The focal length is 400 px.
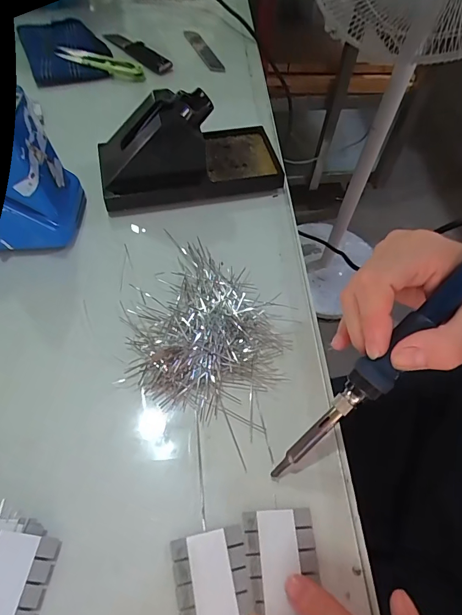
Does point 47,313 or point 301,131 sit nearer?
point 47,313

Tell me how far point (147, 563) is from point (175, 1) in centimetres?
65.0

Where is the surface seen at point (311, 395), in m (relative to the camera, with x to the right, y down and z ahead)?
(0.054, 0.059, 0.267)

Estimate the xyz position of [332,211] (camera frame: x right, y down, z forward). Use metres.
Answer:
(0.389, -0.368, 1.521)

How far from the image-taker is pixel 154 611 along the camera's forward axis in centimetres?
20.1

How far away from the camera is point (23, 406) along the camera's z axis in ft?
0.844

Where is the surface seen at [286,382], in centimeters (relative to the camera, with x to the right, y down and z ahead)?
(3.8, 5.1, 27.1)

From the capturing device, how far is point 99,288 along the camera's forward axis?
306 millimetres

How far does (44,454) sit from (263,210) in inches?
10.04

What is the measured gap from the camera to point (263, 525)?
0.729ft

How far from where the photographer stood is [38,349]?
0.279 meters

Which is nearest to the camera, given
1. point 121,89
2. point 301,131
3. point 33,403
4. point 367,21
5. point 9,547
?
point 9,547

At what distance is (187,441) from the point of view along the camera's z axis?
0.817 ft

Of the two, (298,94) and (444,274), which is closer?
(444,274)

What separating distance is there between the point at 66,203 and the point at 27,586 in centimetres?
26.1

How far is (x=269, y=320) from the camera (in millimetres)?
293

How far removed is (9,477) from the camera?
23.2 centimetres

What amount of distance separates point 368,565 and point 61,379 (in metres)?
0.217

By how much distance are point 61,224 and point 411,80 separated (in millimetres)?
1140

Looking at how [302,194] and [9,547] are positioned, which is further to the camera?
[302,194]

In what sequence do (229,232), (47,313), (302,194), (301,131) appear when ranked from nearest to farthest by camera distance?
(47,313) < (229,232) < (301,131) < (302,194)

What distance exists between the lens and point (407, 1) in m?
0.589

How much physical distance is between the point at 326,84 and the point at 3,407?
1.132 meters
